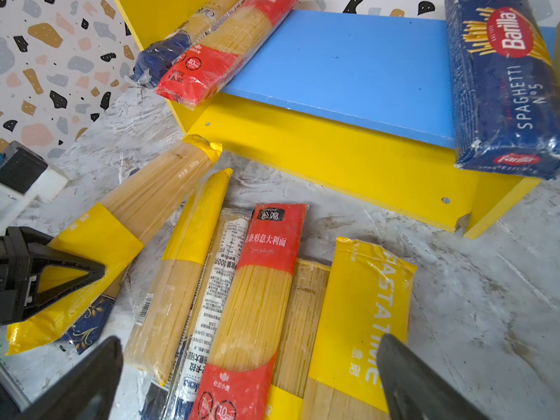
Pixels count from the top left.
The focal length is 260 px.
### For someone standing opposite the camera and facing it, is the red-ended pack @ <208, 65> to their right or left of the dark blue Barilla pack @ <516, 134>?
Right

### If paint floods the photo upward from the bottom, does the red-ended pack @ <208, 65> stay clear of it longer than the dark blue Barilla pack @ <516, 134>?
Yes

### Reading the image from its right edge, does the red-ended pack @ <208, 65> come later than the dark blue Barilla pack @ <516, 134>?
Yes

